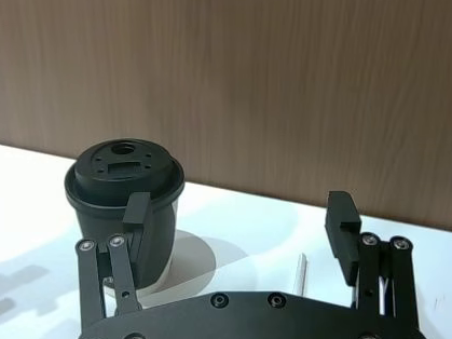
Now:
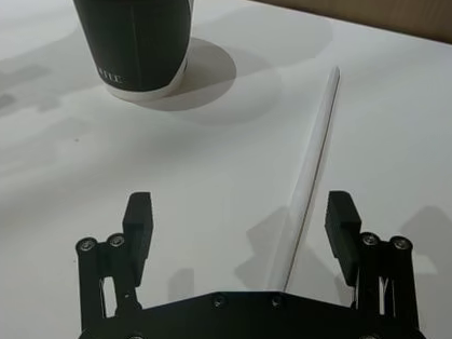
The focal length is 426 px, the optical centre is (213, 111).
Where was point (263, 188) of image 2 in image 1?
out of view
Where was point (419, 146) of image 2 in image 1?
hidden
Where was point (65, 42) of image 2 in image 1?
[60, 240]
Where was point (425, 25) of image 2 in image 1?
[374, 206]
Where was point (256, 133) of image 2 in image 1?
hidden
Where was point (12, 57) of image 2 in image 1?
[12, 258]
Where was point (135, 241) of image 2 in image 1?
on the gripper
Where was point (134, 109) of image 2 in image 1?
hidden
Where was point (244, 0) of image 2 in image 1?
[218, 189]
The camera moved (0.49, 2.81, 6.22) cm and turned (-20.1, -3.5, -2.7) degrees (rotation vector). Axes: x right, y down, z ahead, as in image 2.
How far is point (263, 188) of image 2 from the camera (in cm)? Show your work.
Same point in image 1: out of view, so can't triangulate
Estimated depth ≈ 25.0 cm
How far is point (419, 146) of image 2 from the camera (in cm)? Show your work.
Same point in image 1: hidden, so can't triangulate
Estimated depth ≈ 27.7 cm
